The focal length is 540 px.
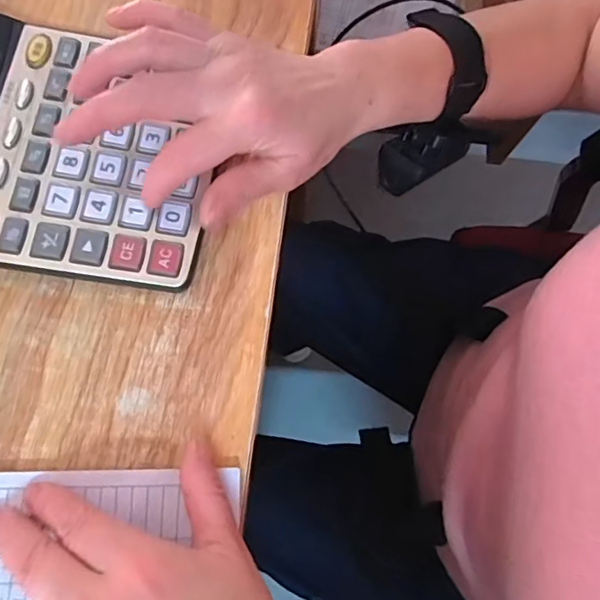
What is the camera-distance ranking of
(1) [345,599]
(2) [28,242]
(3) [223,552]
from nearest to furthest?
1. (3) [223,552]
2. (2) [28,242]
3. (1) [345,599]

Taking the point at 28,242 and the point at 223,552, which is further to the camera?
the point at 28,242

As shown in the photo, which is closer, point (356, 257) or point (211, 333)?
point (211, 333)

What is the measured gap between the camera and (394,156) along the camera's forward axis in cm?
33.4

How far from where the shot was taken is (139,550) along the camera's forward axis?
213mm

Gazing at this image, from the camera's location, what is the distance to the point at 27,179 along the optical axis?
0.885ft

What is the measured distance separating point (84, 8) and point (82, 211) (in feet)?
0.472

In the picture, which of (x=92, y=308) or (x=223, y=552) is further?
(x=92, y=308)

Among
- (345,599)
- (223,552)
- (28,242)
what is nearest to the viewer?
(223,552)

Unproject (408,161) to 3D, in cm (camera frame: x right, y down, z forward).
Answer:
(6.8, -8.8, 32.9)

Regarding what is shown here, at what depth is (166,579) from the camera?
207 millimetres

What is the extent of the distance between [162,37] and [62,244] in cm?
11.1

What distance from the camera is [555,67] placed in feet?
1.024

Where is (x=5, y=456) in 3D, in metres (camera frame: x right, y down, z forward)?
(-0.140, 0.073, 0.264)

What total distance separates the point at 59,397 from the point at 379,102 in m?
0.223

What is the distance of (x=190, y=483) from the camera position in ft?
0.791

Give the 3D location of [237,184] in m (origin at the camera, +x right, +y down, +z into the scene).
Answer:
(-0.028, -0.054, 0.241)

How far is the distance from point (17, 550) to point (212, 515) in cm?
7.7

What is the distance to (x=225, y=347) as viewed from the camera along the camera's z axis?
0.276 meters

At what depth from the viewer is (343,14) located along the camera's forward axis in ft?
1.968

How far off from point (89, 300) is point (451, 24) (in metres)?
0.261

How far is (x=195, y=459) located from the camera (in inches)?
9.74

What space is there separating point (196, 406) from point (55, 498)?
7.0 centimetres
